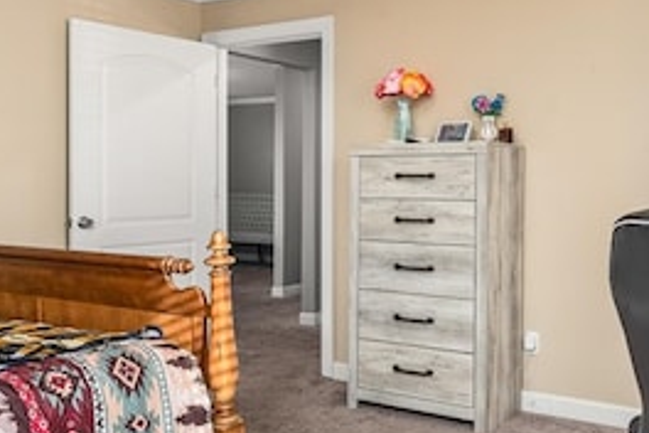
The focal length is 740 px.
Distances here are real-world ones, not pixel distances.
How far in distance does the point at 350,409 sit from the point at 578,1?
90.9 inches

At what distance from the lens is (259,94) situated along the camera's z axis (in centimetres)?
985

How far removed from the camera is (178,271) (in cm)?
248

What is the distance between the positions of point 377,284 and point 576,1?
5.56 ft

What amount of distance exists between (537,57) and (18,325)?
95.2 inches

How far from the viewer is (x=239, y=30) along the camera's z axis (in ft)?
15.7

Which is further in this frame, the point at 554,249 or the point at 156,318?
the point at 554,249

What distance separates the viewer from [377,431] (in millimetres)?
3499

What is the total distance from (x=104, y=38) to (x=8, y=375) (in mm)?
2555

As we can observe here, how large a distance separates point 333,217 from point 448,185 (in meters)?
1.13

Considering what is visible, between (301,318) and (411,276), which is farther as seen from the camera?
(301,318)

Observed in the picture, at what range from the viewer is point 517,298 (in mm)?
3587

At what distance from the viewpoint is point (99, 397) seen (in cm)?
223

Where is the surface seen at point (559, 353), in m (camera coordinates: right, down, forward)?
(1.15, 0.67, 3.50)

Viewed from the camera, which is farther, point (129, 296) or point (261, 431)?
point (261, 431)

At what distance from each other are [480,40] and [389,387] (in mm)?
1798

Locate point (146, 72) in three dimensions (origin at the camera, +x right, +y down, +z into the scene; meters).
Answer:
(-0.95, -0.82, 4.46)

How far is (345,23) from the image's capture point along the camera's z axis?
4.27 metres

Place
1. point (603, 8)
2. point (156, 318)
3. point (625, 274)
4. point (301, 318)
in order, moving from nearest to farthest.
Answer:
point (625, 274)
point (156, 318)
point (603, 8)
point (301, 318)

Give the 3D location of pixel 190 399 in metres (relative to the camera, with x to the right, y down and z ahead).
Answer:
(-0.37, 0.54, 2.41)

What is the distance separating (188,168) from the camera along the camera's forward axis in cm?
464

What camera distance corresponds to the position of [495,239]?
3.38 metres

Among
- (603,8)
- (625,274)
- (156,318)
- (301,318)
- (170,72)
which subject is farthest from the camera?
(301,318)
